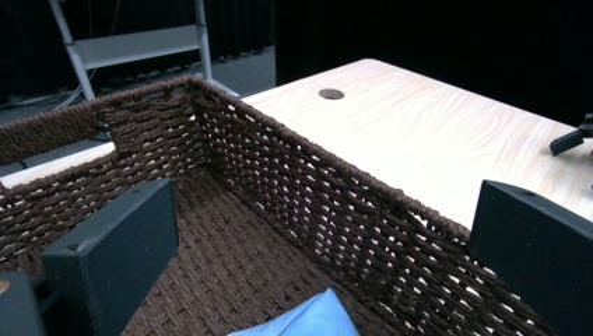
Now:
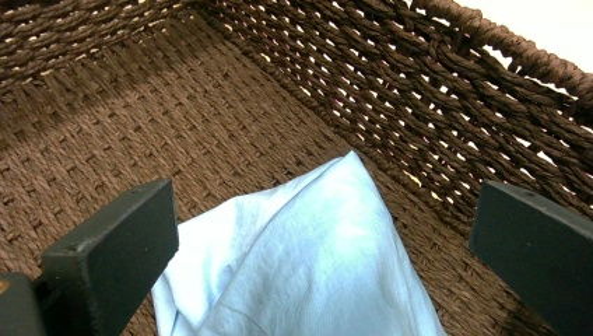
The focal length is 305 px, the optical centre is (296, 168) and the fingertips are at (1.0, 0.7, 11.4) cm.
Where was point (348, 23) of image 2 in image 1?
[319, 189]
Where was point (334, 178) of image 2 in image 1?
[315, 312]
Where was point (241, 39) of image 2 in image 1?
[240, 191]
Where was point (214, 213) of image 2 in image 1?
out of view
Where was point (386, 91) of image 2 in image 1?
[352, 238]
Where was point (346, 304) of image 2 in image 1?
out of view
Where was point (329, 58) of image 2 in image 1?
[308, 211]
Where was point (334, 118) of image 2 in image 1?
[317, 256]
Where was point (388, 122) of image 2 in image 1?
[358, 261]
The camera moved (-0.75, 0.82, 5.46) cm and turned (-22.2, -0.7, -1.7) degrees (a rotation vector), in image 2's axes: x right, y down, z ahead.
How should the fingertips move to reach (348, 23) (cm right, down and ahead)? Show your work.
Match in image 1: (319, 189)
Lens distortion: small
Corrected for the turn = (319, 189) rotated by (22.2, 0.7, 1.7) degrees = (325, 68)
Shift in y = 68 - 23 = 45 px
Pixels from centre = 68 - 168 = -100 px
Depth = (focal length × move down - pixels from centre × move ahead) / shift = (305 × 0.82 - (-100) × 5.46) / 45 = (250.1 - (-546)) / 45 = 796.1 / 45 = 17.7 cm
Right of the camera = (x - centre x) × depth / focal length = (348 - 296) × 17.7 / 305 = 3.0 cm
Down from the camera = (y - centre y) × depth / focal length = (23 - 168) × 17.7 / 305 = -8.4 cm
Offset = (right, down, depth) - fingertips = (3.0, -8.4, 17.7) - (1.0, 0.7, 11.4) = (2.0, -9.1, 6.3) cm
Would closing now pinch that exact spot? no
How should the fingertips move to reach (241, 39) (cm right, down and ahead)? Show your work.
Match in image 1: (240, 191)
Lens distortion: small
Corrected for the turn = (240, 191) rotated by (22.2, 0.7, 1.7) degrees = (242, 68)
Shift in y = 68 - 39 = 29 px
Pixels from centre = 68 - 168 = -100 px
Depth = (focal length × move down - pixels from centre × move ahead) / shift = (305 × 0.82 - (-100) × 5.46) / 29 = (250.1 - (-546)) / 29 = 796.1 / 29 = 27.5 cm
Right of the camera = (x - centre x) × depth / focal length = (241 - 296) × 27.5 / 305 = -5.0 cm
Down from the camera = (y - centre y) × depth / focal length = (39 - 168) × 27.5 / 305 = -11.6 cm
Offset = (right, down, depth) - fingertips = (-5.0, -11.6, 27.5) - (1.0, 0.7, 11.4) = (-6.0, -12.3, 16.1) cm
Would closing now pinch that exact spot? no
